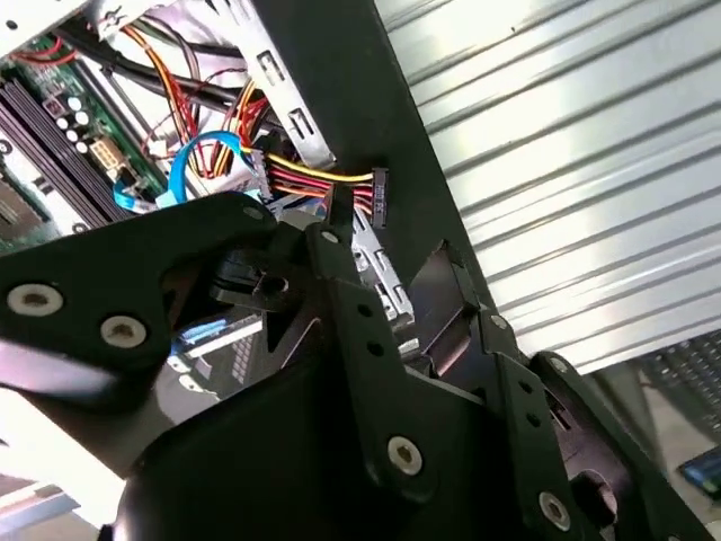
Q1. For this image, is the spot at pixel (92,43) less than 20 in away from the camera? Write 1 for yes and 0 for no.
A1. 1

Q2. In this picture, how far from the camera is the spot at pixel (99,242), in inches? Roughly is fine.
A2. 3 in.

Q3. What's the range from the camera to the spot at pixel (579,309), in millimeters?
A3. 455 mm.

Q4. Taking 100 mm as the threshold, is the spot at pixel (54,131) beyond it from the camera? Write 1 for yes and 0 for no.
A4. 1

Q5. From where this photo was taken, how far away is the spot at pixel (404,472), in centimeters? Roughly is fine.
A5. 6 cm.

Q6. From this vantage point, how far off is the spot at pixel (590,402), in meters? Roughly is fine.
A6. 0.11 m.

